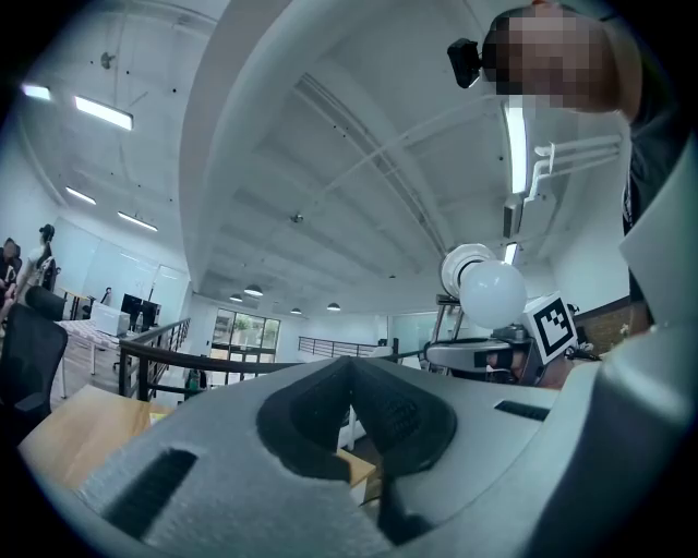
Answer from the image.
- What distance separates the point at column 242, row 228 from the camera?
(A) 388 cm
(B) 244 cm
- A
- In this picture, how far from the camera is the point at column 385, row 278?
(A) 1327 cm
(B) 635 cm
- B
- Give the depth of the point at column 277, row 195 relative to the camera.
(A) 184 cm
(B) 293 cm
(C) 466 cm
(D) 741 cm
- B
- How far back from the lens is the point at column 292, row 131?
(A) 174 cm
(B) 45 cm
(C) 23 cm
(D) 89 cm
- A
